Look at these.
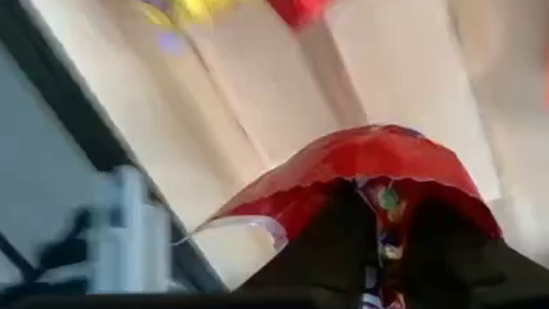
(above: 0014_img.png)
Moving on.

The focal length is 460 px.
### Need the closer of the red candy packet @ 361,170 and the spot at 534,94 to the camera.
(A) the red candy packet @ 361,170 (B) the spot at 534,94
(A)

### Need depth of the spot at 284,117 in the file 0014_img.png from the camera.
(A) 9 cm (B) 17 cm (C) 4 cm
(B)

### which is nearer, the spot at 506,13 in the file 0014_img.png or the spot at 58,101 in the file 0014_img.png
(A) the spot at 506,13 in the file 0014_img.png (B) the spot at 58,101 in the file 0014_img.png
(A)

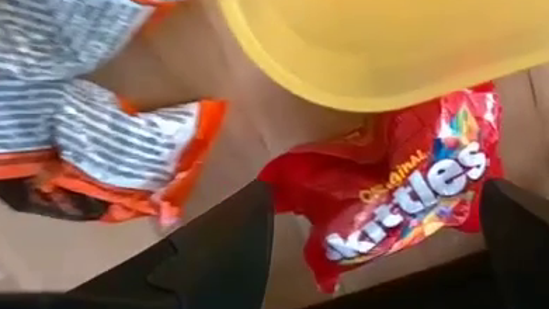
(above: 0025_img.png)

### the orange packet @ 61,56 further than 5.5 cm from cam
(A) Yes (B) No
(A)

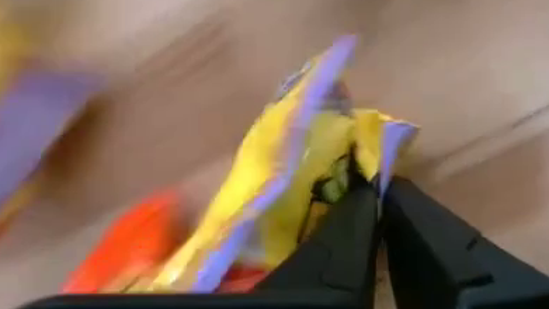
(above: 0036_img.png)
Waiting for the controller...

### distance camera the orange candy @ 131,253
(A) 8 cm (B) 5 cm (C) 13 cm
(C)

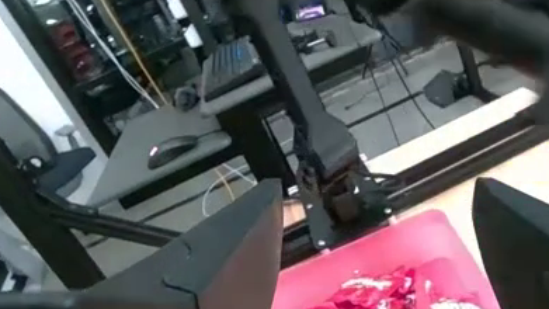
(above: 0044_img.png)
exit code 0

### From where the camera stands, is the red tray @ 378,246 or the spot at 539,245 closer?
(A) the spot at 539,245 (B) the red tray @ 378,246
(A)

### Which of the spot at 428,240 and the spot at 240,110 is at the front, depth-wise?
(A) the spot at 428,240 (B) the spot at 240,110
(A)

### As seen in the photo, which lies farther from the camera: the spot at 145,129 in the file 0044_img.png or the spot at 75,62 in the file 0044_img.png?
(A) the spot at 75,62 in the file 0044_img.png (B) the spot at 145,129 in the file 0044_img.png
(A)

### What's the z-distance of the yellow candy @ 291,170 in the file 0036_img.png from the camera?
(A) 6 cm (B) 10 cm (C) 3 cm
(B)

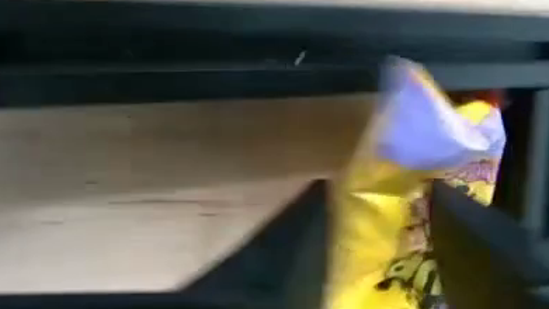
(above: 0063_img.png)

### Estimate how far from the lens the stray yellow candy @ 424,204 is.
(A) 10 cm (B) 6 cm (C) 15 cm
(A)

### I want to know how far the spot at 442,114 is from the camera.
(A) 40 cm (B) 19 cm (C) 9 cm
(C)

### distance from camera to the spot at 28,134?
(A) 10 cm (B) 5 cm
(A)

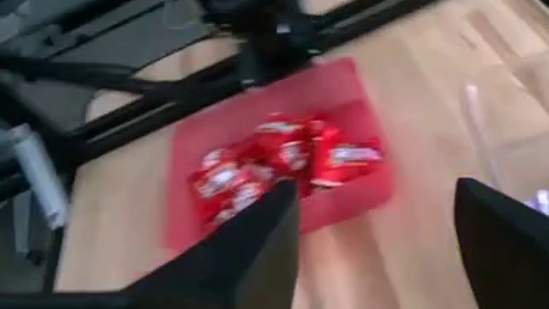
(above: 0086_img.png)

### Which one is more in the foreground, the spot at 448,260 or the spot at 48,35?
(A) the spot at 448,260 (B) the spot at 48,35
(A)

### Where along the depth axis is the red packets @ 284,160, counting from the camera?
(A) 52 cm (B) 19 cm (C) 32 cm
(A)

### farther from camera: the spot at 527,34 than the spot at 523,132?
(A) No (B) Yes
(B)

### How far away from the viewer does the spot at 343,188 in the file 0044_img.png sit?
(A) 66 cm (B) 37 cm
(A)

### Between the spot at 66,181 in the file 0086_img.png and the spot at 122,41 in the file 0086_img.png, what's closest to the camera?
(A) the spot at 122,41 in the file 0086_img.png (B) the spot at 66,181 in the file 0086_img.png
(B)

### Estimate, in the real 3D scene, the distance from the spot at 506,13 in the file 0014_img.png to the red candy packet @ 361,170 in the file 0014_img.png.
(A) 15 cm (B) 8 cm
(B)

